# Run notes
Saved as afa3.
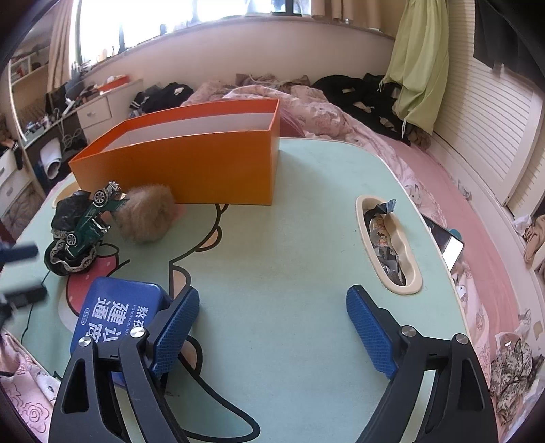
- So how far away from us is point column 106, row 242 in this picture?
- around 15.2 cm
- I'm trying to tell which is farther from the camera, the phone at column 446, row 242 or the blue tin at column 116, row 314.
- the phone
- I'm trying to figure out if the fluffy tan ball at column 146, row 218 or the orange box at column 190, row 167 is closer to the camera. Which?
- the fluffy tan ball
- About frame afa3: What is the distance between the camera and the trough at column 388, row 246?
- around 14.5 cm
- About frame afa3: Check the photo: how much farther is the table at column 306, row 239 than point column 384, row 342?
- around 8.8 cm
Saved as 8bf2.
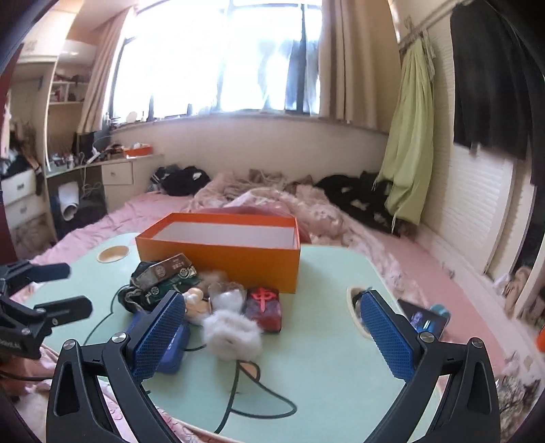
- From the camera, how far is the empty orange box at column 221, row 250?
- around 26.2 cm
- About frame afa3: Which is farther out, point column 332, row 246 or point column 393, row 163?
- point column 393, row 163
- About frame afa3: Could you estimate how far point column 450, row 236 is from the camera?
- around 31.5 cm
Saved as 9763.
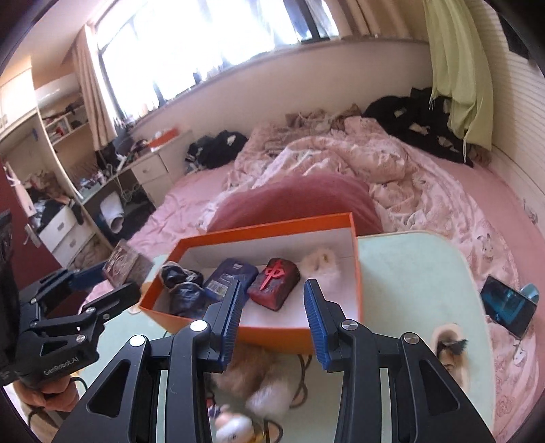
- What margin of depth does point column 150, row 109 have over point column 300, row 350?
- around 124.6 cm
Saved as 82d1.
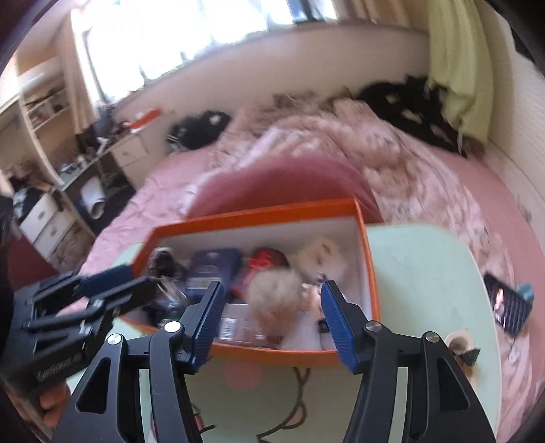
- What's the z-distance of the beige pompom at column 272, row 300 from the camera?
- around 15.2 cm
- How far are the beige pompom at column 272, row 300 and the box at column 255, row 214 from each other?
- around 8.8 cm
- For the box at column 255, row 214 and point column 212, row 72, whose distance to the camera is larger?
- point column 212, row 72
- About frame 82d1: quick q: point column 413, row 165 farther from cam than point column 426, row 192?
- yep
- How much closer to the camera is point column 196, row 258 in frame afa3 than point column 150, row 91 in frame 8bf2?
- 123.8 cm
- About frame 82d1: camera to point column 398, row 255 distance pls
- around 19.4 cm
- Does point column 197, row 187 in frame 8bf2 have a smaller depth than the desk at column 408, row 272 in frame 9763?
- nope
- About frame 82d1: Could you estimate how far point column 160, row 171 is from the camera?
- around 109.7 cm
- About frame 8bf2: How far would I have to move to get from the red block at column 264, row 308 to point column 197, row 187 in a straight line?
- around 134.9 cm
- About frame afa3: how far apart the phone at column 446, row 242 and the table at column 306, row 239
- around 35.2 cm
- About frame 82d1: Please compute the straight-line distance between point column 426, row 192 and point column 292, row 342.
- around 54.1 cm
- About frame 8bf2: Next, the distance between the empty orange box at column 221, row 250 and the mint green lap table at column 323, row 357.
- around 17.6 cm
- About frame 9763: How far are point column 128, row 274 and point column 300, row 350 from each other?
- around 16.0 cm
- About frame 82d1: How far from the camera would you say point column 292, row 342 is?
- around 14.3 cm
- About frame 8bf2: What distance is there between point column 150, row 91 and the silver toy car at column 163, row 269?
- around 205.6 cm
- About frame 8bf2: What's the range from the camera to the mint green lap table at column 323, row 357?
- around 17.6 cm
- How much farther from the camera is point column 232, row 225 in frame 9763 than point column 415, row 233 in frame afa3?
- 20.8 cm
